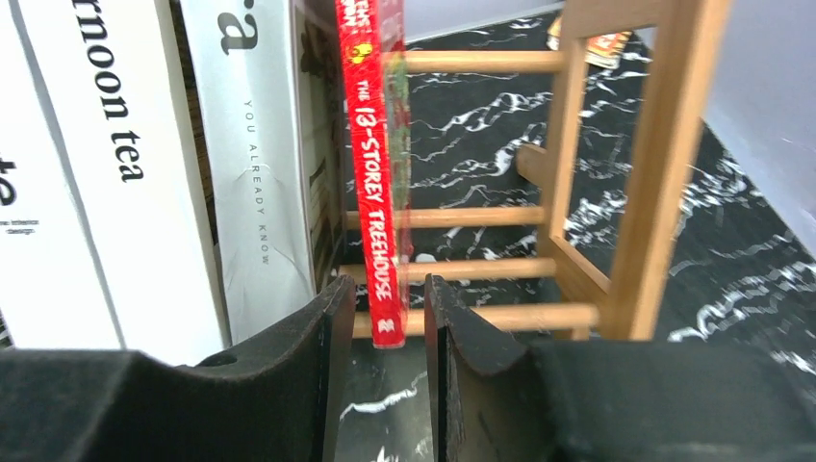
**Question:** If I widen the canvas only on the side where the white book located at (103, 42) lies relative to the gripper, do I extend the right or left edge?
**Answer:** left

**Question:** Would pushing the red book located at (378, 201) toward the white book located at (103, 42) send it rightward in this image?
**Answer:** no

